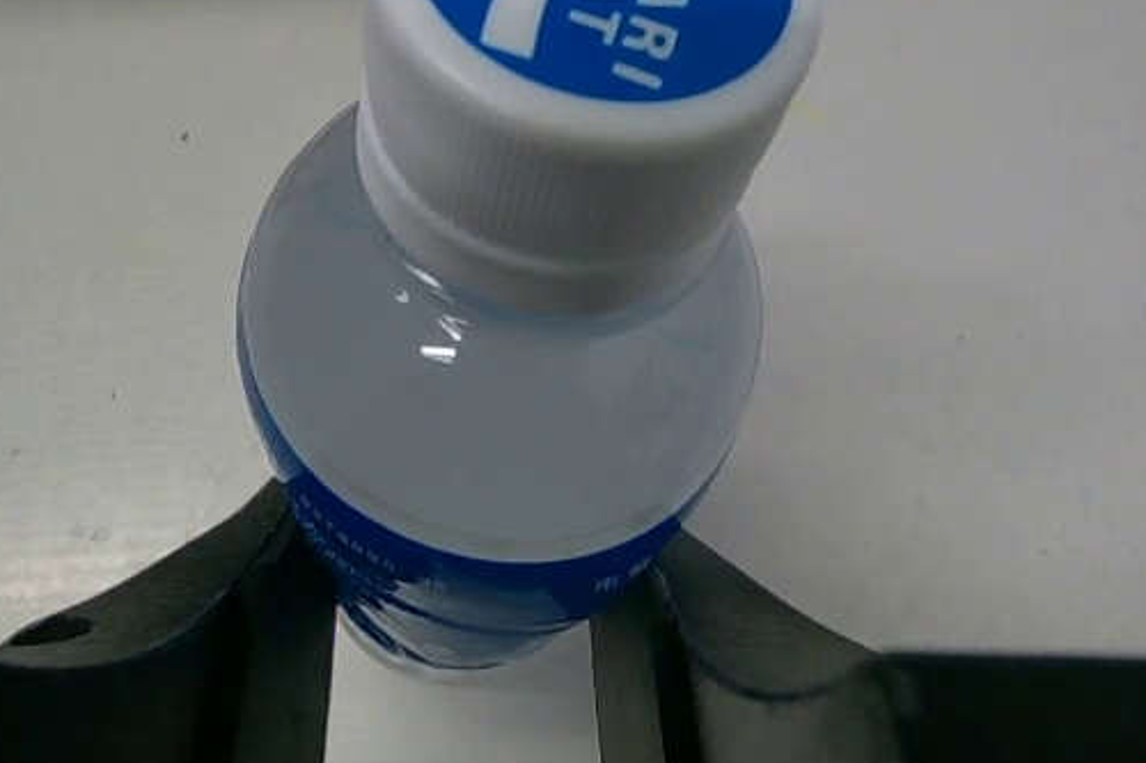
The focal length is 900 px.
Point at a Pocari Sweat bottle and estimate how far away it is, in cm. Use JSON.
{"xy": [503, 287], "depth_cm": 7.1}
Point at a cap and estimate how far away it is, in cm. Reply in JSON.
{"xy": [590, 26], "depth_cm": 5.7}
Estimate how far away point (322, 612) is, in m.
0.120
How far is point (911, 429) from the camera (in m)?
0.274
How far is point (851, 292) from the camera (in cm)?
28.8
